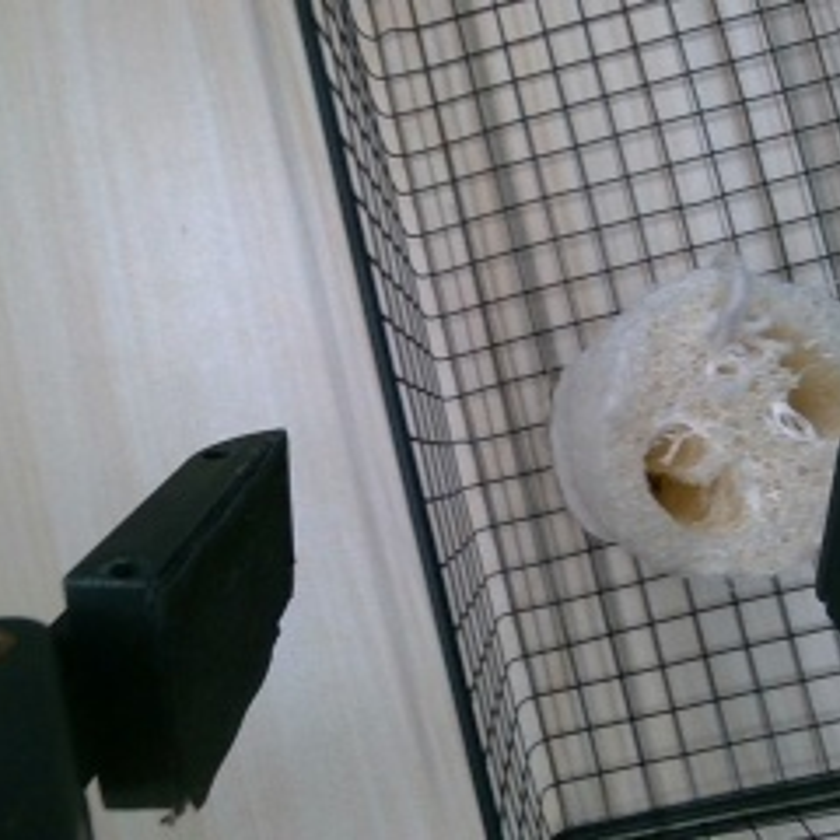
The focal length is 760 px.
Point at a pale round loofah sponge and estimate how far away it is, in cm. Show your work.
Pixel: (726, 379)
Opposite edges: (634, 553), (797, 287)
Size in the image = √((797 - 634)² + (553 - 287)²) = 312 px
Actual size ≈ 5.9 cm
Distance from the camera = focal length · actual size / size in the image = 760 · 5.9 / 312 = 14.4 cm
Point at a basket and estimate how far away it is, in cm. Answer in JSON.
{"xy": [572, 141], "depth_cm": 23.2}
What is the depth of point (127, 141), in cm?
24.6
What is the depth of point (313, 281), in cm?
23.9
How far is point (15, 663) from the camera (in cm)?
5.9
